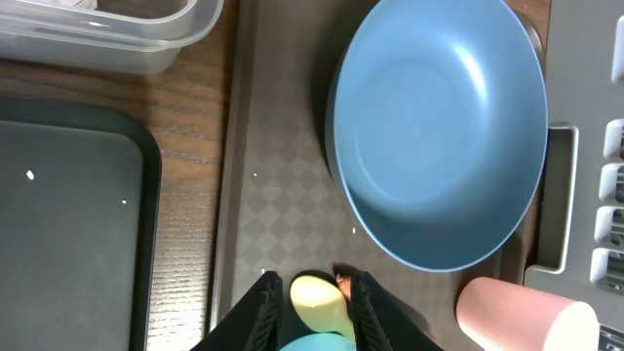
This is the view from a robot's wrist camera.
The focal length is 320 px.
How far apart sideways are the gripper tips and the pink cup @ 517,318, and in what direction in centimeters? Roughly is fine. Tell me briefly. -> It comes to 16 centimeters to the right.
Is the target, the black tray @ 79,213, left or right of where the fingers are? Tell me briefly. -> left
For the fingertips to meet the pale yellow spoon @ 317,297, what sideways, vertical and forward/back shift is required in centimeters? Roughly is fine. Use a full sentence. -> I'd say 0 centimeters to the right, 11 centimeters down and 9 centimeters forward.
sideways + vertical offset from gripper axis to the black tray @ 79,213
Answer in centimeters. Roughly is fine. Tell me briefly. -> It's 13 centimeters to the left and 2 centimeters down.
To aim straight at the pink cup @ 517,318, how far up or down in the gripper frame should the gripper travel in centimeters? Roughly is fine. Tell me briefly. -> 13 centimeters down relative to the gripper axis.
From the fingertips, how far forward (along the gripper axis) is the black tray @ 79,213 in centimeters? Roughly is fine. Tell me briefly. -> 7 centimeters from the fingertips.
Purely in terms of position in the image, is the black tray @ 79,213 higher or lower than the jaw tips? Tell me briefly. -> The black tray @ 79,213 is higher in the image.
